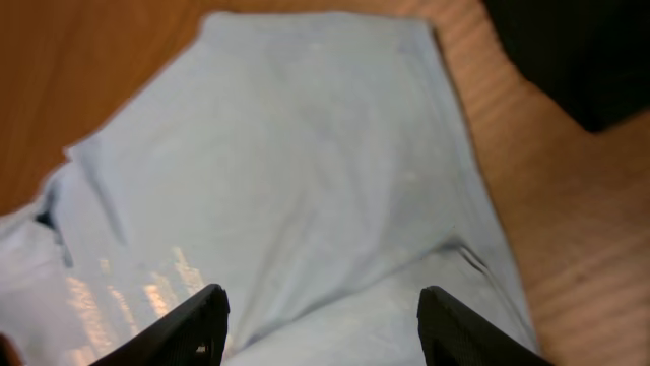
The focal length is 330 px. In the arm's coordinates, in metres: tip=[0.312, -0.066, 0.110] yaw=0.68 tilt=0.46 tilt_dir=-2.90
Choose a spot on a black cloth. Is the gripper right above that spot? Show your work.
Black cloth: pixel (576, 41)
Spot straight below the gripper: (402, 197)
Offset right in the image ≈ 0.072 m
Offset up in the image ≈ 0.082 m
Image right, in the arm's axes = (cos(yaw), sin(yaw)) = (cos(0.68), sin(0.68)) = (0.778, 0.629)
Image up, in the arm's axes = (-sin(yaw), cos(yaw)) = (-0.629, 0.778)
Move = offset right × image right + offset up × image up = 0.072 × (0.778, 0.629) + 0.082 × (-0.629, 0.778) = (0.004, 0.109) m
Target = tip + move = (0.312, -0.066) + (0.004, 0.109) = (0.316, 0.043) m
Length of the move = √(0.004² + 0.109²) = 0.109 m
Lined up (within 0.02 m)? 0.109 ≥ 0.02, so no
